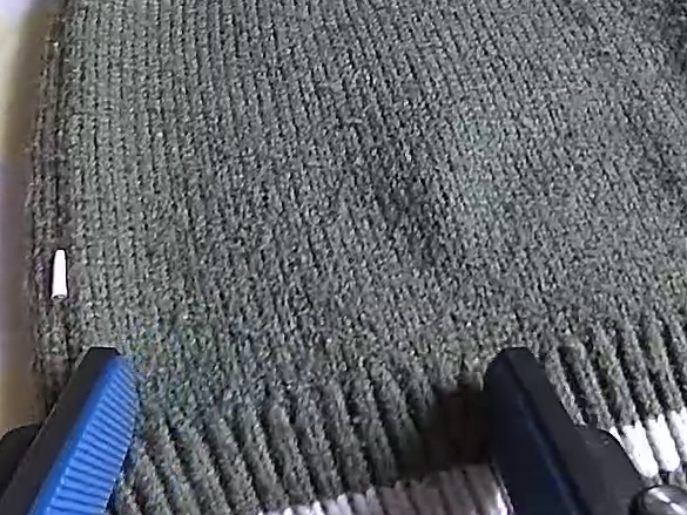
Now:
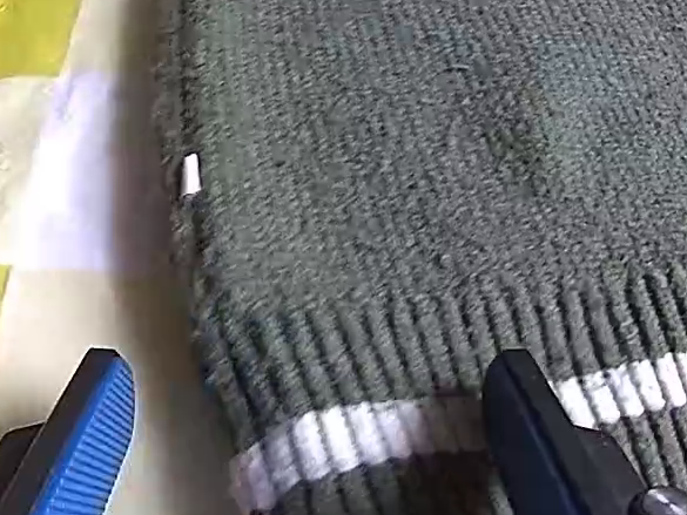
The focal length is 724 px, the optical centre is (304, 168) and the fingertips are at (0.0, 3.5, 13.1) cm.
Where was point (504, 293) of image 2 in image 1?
[396, 376]
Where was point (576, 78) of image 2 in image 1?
[483, 122]
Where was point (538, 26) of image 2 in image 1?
[442, 66]
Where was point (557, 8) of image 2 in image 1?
[465, 43]
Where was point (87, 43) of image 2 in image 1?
out of view
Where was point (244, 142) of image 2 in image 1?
[116, 232]
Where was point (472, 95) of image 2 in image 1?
[365, 153]
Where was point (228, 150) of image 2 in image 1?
[98, 244]
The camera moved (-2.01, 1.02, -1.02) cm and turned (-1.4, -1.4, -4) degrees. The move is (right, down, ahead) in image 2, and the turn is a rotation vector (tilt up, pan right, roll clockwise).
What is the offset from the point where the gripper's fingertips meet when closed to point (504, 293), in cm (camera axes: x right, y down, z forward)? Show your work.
In image 1: (396, 376)
Lens distortion: small
Without the rotation = (396, 376) rotated by (1.4, 1.4, 4) degrees = (399, 364)
Shift in x = 399 - 504 = -105 px
Pixels from centre = 399 - 304 = 95 px
Depth = (focal length * move right - pixels from centre * move ahead) / shift = (724 * (-2.01) - 95 * (-1.02)) / (-105) = (-1455.24 - (-96.9)) / (-105) = -1358.34 / (-105) = 12.9 cm
Right of the camera = (x - centre x) * depth / focal length = (504 - 304) * 12.9 / 724 = 3.6 cm
Down from the camera = (y - centre y) * depth / focal length = (293 - 168) * 12.9 / 724 = 2.2 cm
From the fingertips = (right, down, depth) - fingertips = (3.6, 2.2, 12.9) - (0.0, 3.5, 13.1) = (3.6, -1.3, -0.2) cm
Is that point where the fingertips would close? maybe
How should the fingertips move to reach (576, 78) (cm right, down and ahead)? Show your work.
In image 1: (483, 122)
Lens distortion: too large to triangulate
Estimated depth: about 15.6 cm
Right of the camera: about 6.2 cm
Down from the camera: about -2.1 cm
From the fingertips = (right, down, depth) - fingertips = (6.2, -2.1, 15.6) - (0.0, 3.5, 13.1) = (6.2, -5.6, 2.5) cm
Is that point where the fingertips would close? no
